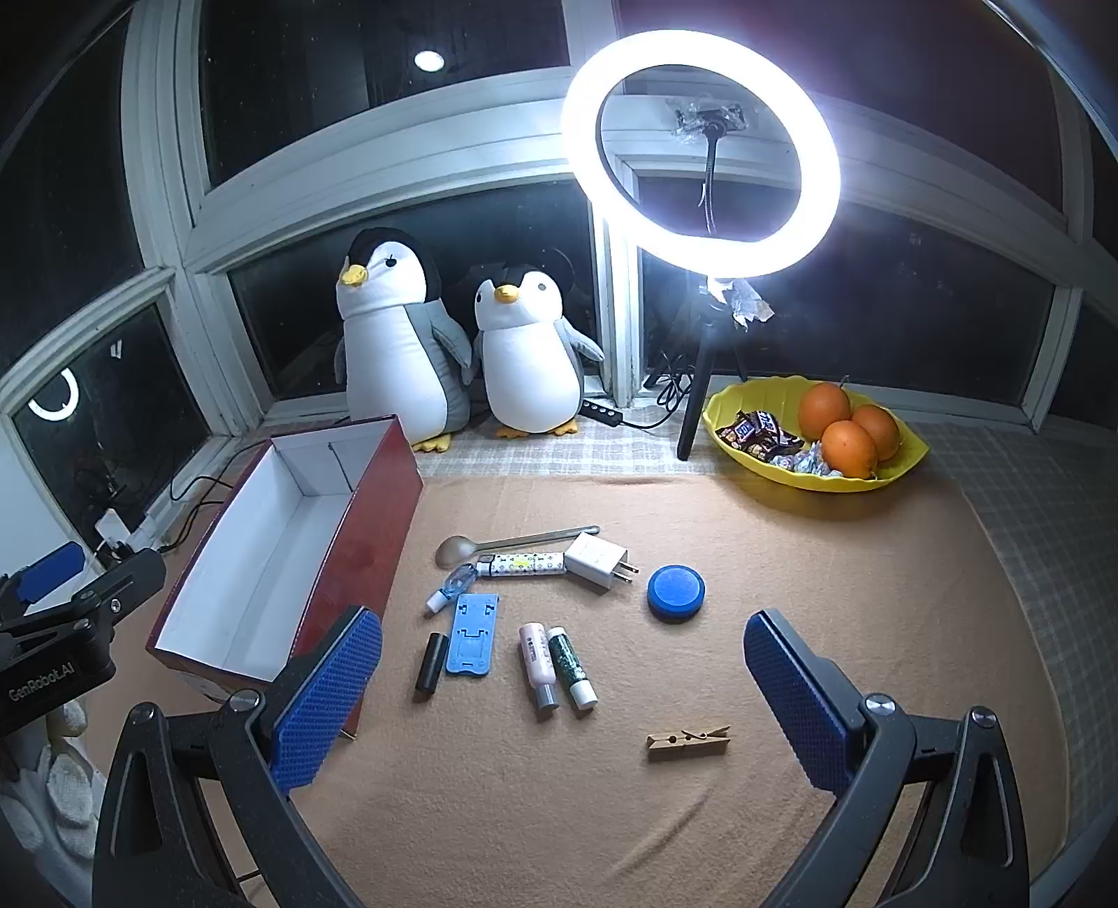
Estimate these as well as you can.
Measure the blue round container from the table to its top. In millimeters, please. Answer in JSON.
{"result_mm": 15}

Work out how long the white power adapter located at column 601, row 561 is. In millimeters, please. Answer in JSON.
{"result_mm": 64}

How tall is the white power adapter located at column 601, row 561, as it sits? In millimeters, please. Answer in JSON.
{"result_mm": 24}

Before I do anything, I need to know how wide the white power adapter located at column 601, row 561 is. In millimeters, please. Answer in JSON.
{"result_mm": 39}

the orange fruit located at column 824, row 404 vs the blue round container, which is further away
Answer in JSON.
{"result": "orange fruit"}

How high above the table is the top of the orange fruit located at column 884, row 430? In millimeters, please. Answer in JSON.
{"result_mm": 72}

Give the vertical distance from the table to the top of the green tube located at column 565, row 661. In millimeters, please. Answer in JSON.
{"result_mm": 16}

